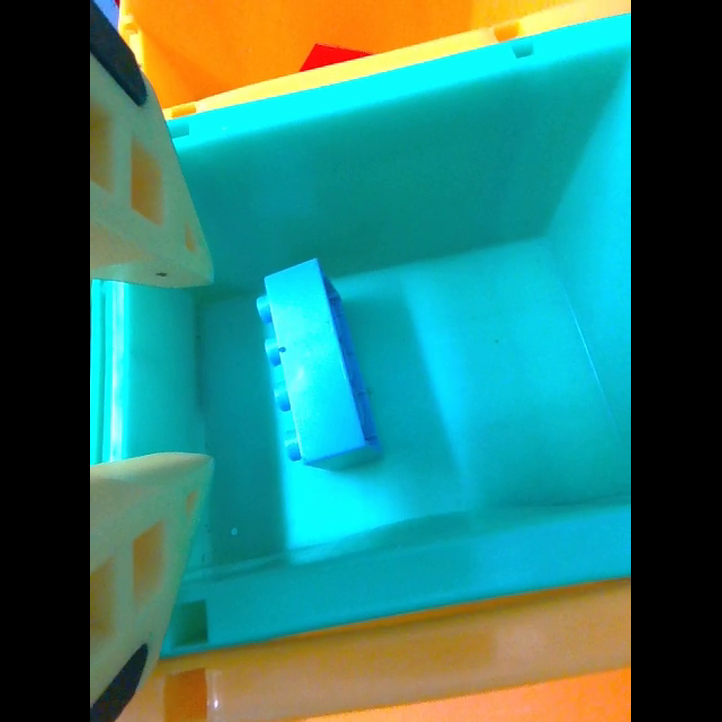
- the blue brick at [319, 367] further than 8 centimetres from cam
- Yep.
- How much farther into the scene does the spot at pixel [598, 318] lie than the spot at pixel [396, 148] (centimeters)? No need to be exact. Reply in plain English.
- Around 2 centimetres deeper.
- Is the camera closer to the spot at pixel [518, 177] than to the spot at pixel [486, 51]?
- Nope.
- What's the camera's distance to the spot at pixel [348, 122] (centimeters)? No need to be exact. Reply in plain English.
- The depth is 11 centimetres.
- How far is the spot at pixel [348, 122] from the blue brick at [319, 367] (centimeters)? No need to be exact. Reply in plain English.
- Roughly 7 centimetres in a straight line.
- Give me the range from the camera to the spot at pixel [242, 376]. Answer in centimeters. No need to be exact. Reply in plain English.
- It's roughly 17 centimetres from the lens.
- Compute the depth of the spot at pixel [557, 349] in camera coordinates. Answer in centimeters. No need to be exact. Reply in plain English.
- Close to 16 centimetres.
